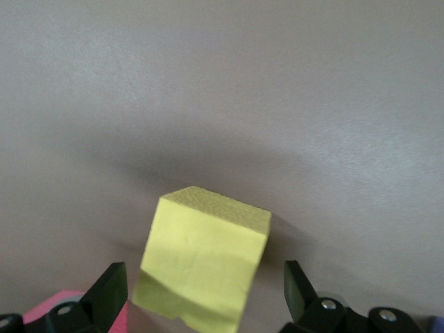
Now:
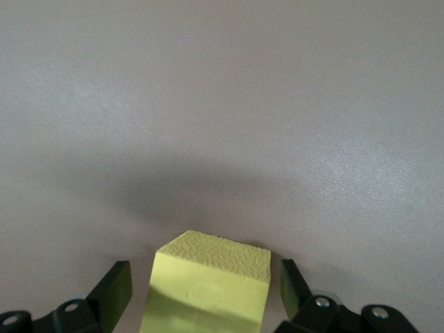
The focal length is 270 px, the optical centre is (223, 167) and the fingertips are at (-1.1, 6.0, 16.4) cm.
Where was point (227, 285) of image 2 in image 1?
[225, 233]
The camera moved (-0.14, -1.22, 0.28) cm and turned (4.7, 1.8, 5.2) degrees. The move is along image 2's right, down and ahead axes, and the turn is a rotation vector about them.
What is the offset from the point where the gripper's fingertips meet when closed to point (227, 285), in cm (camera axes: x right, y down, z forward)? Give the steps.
In image 1: (225, 233)
Lens distortion: small
Without the rotation = (225, 233) rotated by (-4.7, -1.8, -5.2) degrees = (224, 257)
Parallax in y = 257 - 285 = -28 px
Pixels from centre = 257 - 167 = 90 px
Depth = (focal length * move down - pixels from centre * move ahead) / parallax = (270 * (-1.22) - 90 * 0.28) / (-28) = (-329.4 - 25.2) / (-28) = -354.6 / (-28) = 12.7 cm
Right of the camera = (x - centre x) * depth / focal length = (227 - 223) * 12.7 / 270 = 0.2 cm
Down from the camera = (y - centre y) * depth / focal length = (285 - 167) * 12.7 / 270 = 5.6 cm
From the fingertips = (right, down, depth) - fingertips = (0.2, 5.6, 12.7) - (-1.1, 6.0, 16.4) = (1.3, -0.4, -3.7) cm
Is that point where the fingertips would close? maybe
